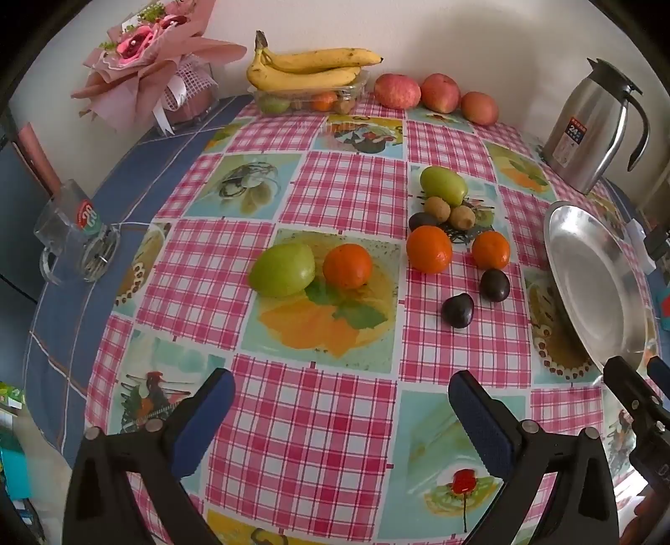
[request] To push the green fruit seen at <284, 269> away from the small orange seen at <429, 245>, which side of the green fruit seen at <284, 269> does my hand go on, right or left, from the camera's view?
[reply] right
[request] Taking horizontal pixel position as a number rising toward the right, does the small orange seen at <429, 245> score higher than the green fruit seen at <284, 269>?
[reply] yes
